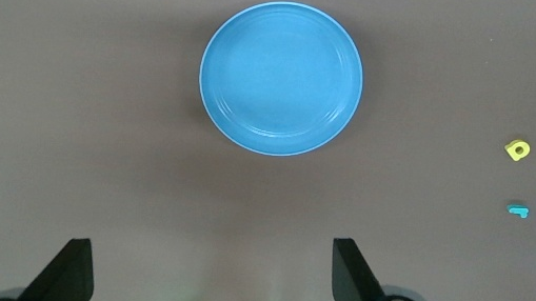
How wide does the blue plate seen at (281, 66) measure, in cm? Roughly is fine.
20
Tell me the distance from the camera to the blue plate seen at (281, 66). Measure in cm. Roughly is fine.
51
